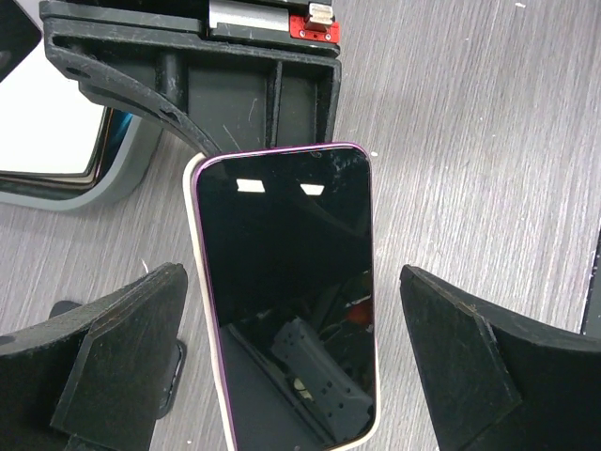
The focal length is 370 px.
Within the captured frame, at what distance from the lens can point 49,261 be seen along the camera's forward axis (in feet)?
1.21

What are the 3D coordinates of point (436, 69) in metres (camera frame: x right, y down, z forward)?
(0.121, -0.142, 0.329)

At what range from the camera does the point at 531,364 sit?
0.07m

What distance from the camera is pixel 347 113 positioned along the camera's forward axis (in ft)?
1.11

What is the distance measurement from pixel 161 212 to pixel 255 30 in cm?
26.4

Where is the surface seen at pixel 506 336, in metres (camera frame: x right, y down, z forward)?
(0.043, 0.023, 0.077)

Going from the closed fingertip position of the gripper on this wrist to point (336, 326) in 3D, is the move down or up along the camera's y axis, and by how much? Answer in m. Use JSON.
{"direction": "down", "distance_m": 0.023}

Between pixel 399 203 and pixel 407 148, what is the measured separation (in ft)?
0.16

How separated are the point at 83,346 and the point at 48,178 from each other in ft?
0.99

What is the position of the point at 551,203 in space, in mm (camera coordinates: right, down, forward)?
(206, -20, 300)

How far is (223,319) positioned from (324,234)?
0.05 metres

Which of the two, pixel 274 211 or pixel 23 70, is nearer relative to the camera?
pixel 274 211

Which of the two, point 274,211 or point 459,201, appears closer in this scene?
point 274,211

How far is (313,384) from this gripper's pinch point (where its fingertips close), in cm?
4.9

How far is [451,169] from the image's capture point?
0.32m

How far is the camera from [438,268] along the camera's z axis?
309 mm

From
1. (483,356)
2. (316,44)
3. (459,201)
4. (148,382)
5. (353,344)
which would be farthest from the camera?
(459,201)

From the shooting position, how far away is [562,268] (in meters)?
0.29

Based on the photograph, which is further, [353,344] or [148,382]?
[353,344]

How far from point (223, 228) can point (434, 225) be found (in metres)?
0.23

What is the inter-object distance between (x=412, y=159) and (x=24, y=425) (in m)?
0.31

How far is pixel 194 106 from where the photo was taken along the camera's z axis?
5.41 inches

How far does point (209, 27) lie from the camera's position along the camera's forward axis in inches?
4.86

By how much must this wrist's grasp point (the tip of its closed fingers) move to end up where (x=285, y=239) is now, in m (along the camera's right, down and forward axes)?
(-0.003, -0.014, -0.008)

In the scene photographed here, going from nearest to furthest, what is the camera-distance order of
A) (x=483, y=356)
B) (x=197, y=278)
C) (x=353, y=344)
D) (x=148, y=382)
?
(x=483, y=356) → (x=148, y=382) → (x=353, y=344) → (x=197, y=278)

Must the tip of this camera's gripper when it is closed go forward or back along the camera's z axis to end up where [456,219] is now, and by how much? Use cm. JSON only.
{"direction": "forward", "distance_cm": 16.2}

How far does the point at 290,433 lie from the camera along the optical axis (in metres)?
0.15
